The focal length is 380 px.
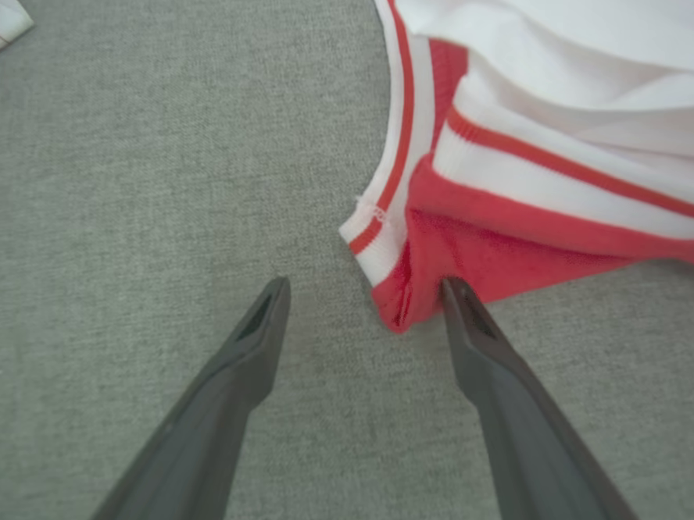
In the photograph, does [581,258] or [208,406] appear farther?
[581,258]

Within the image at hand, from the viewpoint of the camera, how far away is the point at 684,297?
0.343 feet

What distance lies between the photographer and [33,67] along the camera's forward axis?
0.132 m

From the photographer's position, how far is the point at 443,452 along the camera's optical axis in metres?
0.100

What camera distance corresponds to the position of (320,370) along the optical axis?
0.104 metres

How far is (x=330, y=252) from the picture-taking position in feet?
0.359

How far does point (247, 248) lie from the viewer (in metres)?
0.111

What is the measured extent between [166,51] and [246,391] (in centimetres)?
12.0

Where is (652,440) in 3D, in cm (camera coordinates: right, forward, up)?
(8.4, 10.0, -5.0)

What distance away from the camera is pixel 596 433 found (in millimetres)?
100

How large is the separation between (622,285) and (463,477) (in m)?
0.070

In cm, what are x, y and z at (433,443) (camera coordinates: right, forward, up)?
(2.3, 10.0, -4.8)

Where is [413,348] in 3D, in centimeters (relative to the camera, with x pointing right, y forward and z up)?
(1.8, 10.4, -2.4)

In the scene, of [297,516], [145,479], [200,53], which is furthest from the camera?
[200,53]

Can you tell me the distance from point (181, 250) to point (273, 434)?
57mm

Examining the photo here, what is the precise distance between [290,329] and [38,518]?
0.272 feet

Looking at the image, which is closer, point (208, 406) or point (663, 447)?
point (208, 406)

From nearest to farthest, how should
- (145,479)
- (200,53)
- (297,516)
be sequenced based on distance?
(145,479), (297,516), (200,53)

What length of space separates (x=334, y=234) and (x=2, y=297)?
9.9 centimetres

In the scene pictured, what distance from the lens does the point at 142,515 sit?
53 mm

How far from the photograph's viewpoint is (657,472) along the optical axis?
0.324 feet

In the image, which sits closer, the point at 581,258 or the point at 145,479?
the point at 145,479

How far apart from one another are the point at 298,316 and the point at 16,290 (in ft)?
0.275
